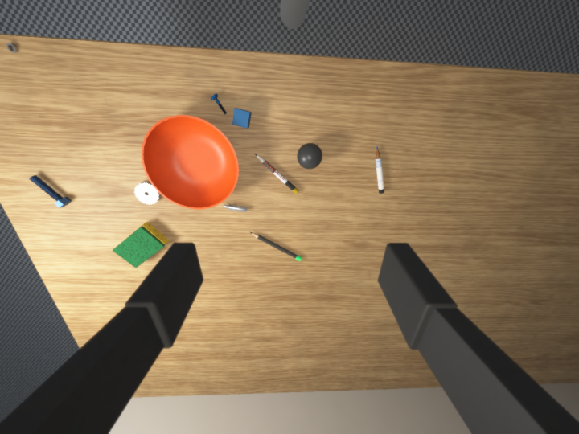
Query: How much distance separates the camera from the spot at [572, 243]?
[A] 0.514 m
[B] 0.279 m
Result: [A]
Query: Work out how far the bolt @ [218, 102] is from the plug @ [236, 207].
[A] 0.177 m
[B] 0.098 m
Result: [A]
Query: Check whether the pen @ [277, 174] lies at a greater depth than the spot at [142, 279].
[A] Yes
[B] No
Result: [B]
Query: How much is the distance from the block @ [241, 117] to the bowl @ [190, 161]?
[A] 0.065 m
[B] 0.122 m
Result: [B]
Query: Guess how far the plug @ [236, 207] is from the lens.
[A] 1.756 m
[B] 0.860 m
[C] 0.421 m
Result: [C]
Query: The block @ [241, 117] vs the pencil @ [277, 246], which is nearer the lens?
[A] the block
[B] the pencil
Result: [A]
Query: If I'm looking through this camera, how far away is the bolt @ [218, 102]?
[A] 0.693 m
[B] 0.087 m
[C] 0.347 m
[D] 0.174 m
Result: [C]
Query: What is the Euclidean distance between the ball @ [310, 156] and the spot at [94, 16]?
[A] 0.484 m
[B] 0.700 m
[C] 1.012 m
Result: [C]
